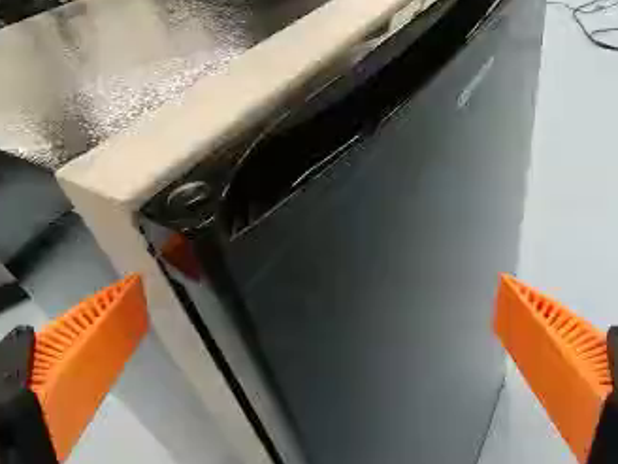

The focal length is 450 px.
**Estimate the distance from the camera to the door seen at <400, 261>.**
28.0 cm

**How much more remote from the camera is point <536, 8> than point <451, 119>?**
11.1 cm

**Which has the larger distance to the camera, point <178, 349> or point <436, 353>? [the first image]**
point <436, 353>

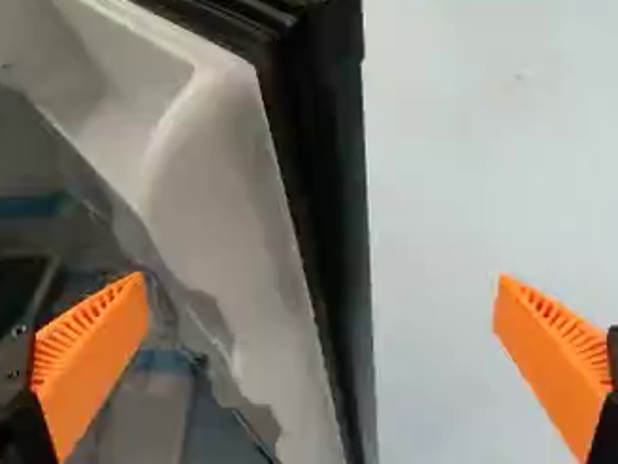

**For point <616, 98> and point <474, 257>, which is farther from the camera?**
point <616, 98>

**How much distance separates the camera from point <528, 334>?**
15.7 cm

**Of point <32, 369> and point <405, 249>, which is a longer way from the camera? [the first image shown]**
point <405, 249>

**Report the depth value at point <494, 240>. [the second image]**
104.6 cm

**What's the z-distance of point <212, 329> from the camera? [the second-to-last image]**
19.9 cm

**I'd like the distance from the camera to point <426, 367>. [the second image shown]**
87.2 cm

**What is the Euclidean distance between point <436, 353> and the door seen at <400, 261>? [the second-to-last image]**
16.4 cm

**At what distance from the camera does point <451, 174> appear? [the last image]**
120.2 cm

